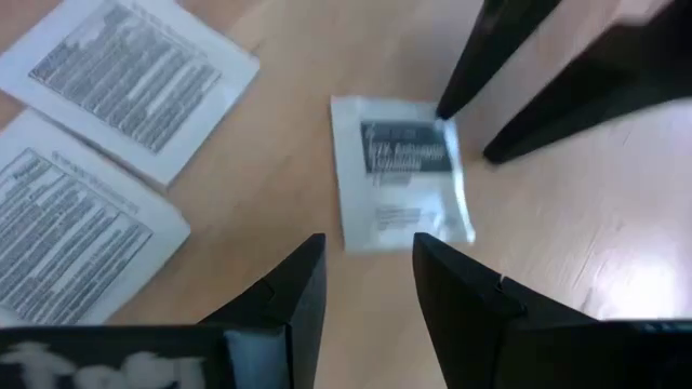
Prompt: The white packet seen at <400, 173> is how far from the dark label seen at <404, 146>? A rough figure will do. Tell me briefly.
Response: Close to 1 cm.

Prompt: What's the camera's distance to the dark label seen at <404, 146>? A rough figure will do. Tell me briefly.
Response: About 13 cm.

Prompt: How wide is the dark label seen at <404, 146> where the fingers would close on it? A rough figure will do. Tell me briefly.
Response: 2 cm

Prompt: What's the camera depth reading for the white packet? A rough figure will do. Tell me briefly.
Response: 13 cm or so.

